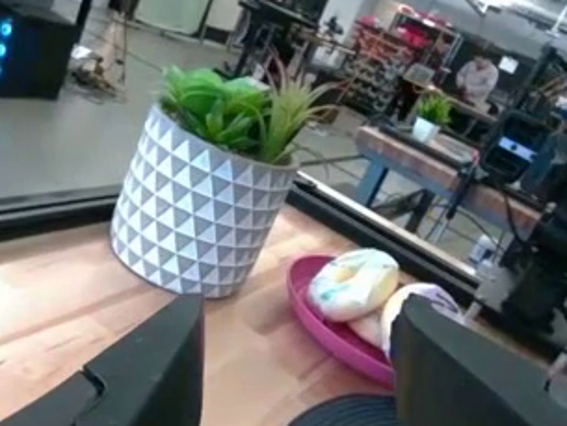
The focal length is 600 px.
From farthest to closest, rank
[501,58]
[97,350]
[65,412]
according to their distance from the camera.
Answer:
[501,58], [97,350], [65,412]

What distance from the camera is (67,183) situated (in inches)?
129.98

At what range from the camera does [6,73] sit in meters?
4.105

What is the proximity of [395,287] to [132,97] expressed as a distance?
5192 millimetres

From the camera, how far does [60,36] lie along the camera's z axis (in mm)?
4288

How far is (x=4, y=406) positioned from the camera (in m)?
0.320

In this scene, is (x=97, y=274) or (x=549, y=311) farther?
(x=549, y=311)

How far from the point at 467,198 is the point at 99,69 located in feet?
14.511

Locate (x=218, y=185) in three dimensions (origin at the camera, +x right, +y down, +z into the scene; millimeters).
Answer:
(-51, -22, 469)

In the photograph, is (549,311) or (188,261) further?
(549,311)

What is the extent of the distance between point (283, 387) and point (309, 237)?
0.362 m

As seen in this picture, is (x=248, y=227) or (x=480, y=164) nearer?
(x=248, y=227)

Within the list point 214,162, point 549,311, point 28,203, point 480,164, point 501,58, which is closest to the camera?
point 214,162

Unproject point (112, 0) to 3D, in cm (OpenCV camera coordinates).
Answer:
(-171.7, -212.2, 596.8)

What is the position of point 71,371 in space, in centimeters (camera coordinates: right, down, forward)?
(-13.3, 9.9, 36.8)

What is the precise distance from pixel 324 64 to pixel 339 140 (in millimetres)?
786

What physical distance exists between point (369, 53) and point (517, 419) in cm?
609.6

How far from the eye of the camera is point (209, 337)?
0.471m

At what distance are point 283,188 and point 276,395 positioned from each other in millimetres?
169

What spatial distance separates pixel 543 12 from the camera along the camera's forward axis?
5.680 m

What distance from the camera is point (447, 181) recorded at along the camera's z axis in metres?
1.927

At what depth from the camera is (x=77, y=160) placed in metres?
3.664

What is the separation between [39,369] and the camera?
35.8 cm
